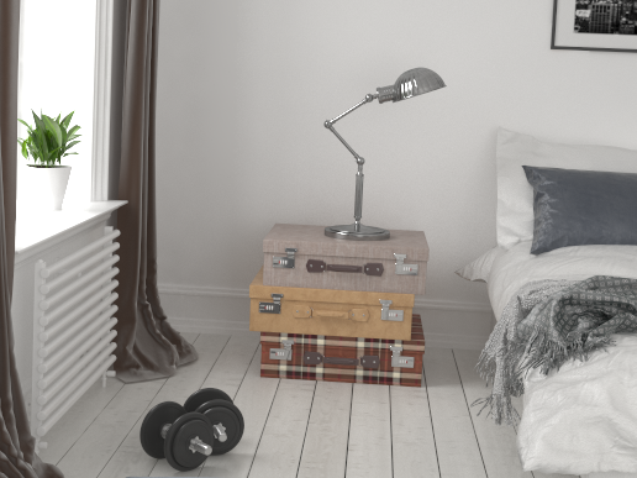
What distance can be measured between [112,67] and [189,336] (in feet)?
4.43

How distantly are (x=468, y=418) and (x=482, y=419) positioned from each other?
1.9 inches

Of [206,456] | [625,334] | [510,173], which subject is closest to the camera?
[625,334]

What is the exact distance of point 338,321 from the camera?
4323mm

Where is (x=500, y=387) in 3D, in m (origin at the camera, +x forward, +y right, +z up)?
(3.44, 0.56, -0.46)

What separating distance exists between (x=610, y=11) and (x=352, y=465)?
2462 mm

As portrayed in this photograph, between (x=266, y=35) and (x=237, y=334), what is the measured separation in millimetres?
1371

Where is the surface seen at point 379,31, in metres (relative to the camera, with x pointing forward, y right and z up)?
(4.86, 0.27, 0.93)

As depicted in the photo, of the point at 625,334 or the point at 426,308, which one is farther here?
the point at 426,308

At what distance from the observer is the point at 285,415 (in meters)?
3.90

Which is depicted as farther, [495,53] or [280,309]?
[495,53]

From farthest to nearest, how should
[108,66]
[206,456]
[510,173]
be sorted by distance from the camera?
[510,173], [108,66], [206,456]

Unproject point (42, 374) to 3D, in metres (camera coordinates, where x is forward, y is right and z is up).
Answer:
(3.29, -0.83, -0.41)

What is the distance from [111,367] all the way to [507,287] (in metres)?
1.60

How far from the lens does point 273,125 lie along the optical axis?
195 inches

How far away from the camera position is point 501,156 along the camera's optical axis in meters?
4.70

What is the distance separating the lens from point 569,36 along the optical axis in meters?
4.81

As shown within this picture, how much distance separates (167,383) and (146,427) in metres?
0.88

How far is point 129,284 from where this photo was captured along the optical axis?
4.32m

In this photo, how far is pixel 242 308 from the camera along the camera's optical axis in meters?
5.06

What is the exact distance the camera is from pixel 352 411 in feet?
13.1

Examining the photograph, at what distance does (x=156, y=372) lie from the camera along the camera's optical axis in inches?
170
